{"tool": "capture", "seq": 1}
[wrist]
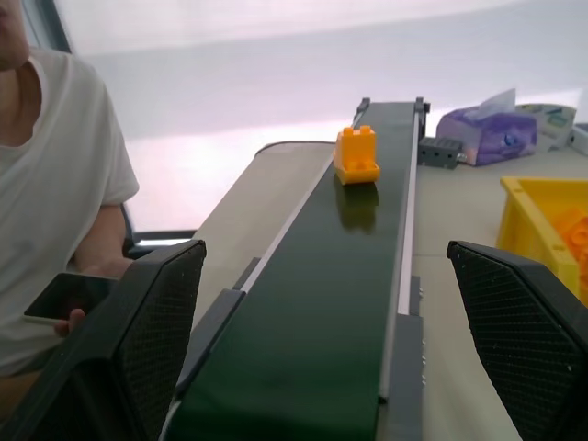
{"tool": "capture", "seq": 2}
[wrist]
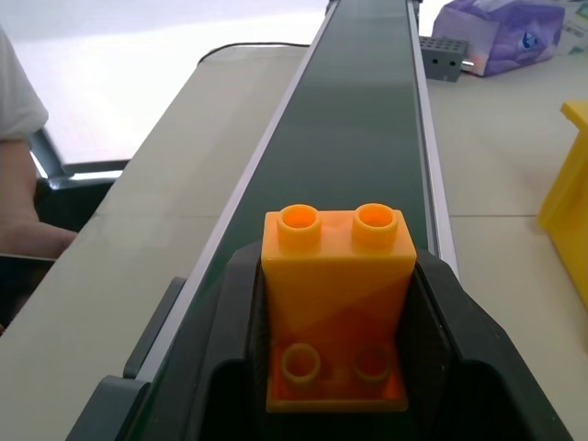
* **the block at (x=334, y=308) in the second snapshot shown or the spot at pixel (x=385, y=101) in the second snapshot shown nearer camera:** the block at (x=334, y=308) in the second snapshot shown
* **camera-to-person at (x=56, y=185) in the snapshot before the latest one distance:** 0.56m
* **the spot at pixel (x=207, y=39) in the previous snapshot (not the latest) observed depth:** 0.84m
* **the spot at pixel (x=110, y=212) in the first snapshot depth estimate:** 0.69m
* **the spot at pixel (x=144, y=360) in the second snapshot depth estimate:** 0.10m
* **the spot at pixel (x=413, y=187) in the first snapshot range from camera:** 0.32m
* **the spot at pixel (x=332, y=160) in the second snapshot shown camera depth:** 0.18m
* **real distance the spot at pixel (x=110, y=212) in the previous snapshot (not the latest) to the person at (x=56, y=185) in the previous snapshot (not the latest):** 0.14m
